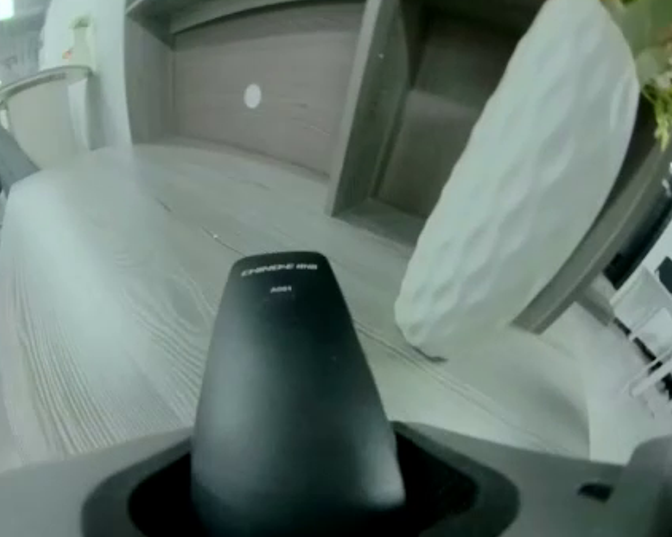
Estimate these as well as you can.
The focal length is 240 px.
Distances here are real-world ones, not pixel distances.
Going straight from the point at (505,121) to the point at (295,426) covers 14 cm.
Measured from the camera, the point at (505,121) is 8 cm away.
Out of the point at (198,258) and the point at (295,426), closest to the camera is the point at (295,426).
Measured from the camera, the point at (214,477) is 6 cm away.
From where the picture was taken, the point at (499,204) is about 9 cm away.
Measured from the camera, the point at (449,424) is 11 cm away.
The camera is separated from the point at (314,222) by 25 cm.
